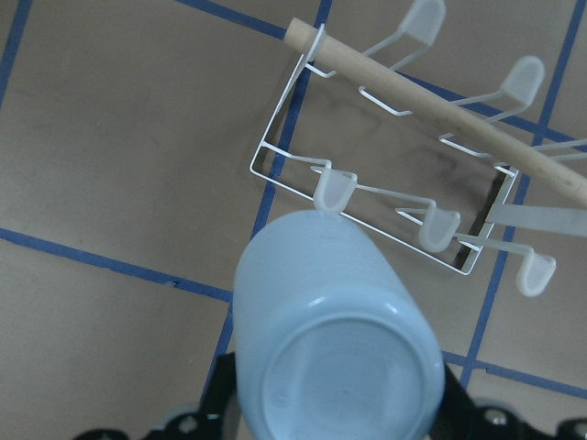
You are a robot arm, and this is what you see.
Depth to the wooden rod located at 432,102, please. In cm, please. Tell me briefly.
Around 21.9 cm.
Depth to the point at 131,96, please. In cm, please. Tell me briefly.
Around 36.7 cm.
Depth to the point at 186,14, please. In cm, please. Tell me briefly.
Around 36.7 cm.
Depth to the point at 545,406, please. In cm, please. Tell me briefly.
Around 43.8 cm.
